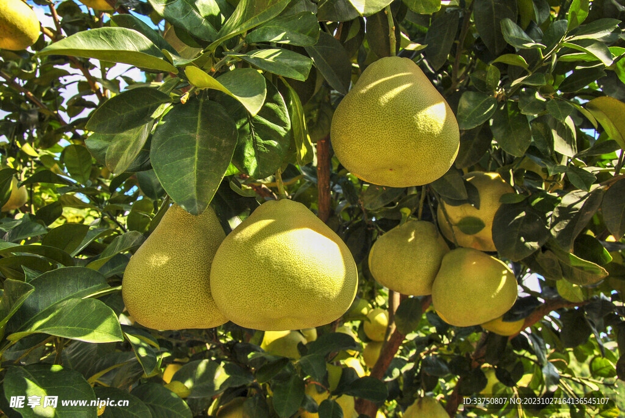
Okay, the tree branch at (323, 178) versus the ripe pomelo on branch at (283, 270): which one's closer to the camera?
The closer one is the ripe pomelo on branch.
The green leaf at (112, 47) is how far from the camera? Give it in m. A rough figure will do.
The camera is 0.53 m from the green leaf at (112, 47).
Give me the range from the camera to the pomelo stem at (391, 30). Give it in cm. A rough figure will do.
Somewhere near 78 cm.
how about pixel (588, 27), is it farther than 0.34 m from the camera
Yes.
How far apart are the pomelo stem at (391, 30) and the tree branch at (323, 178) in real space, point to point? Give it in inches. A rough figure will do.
I'd say 11 in.
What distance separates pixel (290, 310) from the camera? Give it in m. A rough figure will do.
That's 0.64 m.
